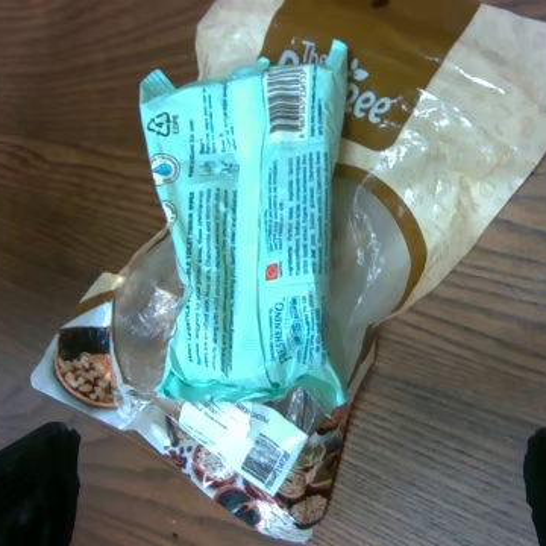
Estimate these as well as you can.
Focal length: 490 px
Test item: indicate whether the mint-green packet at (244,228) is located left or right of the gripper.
left
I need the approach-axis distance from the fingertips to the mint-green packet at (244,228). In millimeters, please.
approx. 84 mm
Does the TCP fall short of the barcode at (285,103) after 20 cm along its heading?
nope
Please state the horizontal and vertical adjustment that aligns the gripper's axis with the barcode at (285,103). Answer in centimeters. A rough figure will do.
left: 1 cm / up: 5 cm
